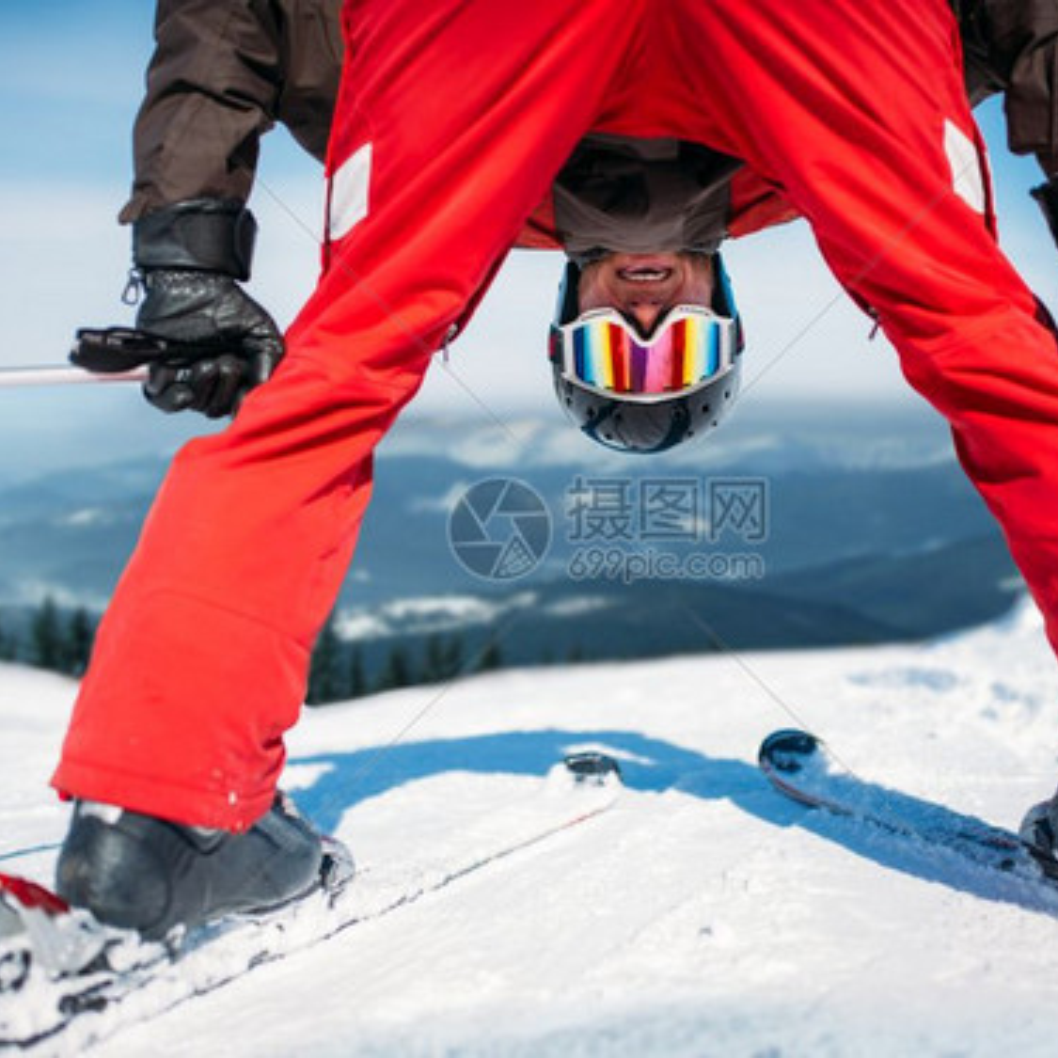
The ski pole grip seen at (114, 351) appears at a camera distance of 118.9 cm.
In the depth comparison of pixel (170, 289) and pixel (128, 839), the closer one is pixel (128, 839).
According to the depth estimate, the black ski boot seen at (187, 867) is 105.6 cm from the camera.
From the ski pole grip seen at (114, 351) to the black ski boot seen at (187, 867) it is 50.2 cm.
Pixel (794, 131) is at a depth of 115.2 cm.
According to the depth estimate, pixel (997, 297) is 114.8 cm from the camera.
